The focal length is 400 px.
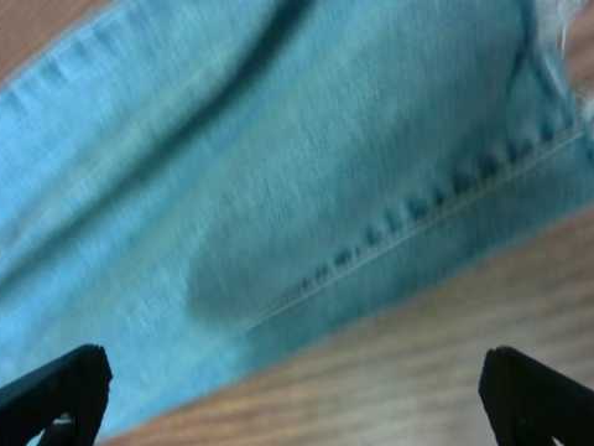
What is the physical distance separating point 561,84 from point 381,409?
134 millimetres

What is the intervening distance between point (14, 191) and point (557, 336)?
23.7 cm

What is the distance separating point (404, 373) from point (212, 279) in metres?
0.087

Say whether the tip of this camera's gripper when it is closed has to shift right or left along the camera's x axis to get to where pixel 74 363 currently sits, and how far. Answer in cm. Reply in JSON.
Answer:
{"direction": "left", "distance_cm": 4.4}

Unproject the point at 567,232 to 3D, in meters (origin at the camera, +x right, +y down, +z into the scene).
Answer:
(0.089, 0.003, 0.131)

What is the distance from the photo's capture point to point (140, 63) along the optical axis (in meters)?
0.157

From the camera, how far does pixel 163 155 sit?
0.163 meters

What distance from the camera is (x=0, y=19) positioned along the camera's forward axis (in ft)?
0.555

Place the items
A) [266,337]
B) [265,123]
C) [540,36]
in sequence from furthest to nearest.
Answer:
[266,337], [265,123], [540,36]

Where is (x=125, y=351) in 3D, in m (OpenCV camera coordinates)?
(-0.083, 0.062, 0.192)

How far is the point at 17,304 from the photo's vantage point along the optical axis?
204 millimetres

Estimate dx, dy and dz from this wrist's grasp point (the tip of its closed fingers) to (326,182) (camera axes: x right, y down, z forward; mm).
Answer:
(12, -49, 54)

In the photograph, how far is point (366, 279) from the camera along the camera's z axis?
0.153 meters

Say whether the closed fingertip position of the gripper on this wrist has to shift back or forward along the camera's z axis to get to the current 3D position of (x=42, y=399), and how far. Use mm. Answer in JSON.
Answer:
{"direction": "back", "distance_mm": 24}

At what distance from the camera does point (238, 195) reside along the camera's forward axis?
159 mm

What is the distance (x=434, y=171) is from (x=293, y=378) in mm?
103

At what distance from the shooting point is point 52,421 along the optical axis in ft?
0.243

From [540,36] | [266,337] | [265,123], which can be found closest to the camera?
[540,36]

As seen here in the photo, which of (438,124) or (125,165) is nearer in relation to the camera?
(438,124)

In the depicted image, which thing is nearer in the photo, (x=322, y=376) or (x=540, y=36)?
(x=540, y=36)

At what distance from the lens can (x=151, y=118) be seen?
16.1 centimetres

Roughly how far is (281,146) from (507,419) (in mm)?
108

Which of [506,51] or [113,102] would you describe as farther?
[113,102]

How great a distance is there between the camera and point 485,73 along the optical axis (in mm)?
127

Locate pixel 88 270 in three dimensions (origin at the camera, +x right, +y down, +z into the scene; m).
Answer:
(-0.098, 0.022, 0.187)

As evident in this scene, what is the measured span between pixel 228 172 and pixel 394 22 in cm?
7.9

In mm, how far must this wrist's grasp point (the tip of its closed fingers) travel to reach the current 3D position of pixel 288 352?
77
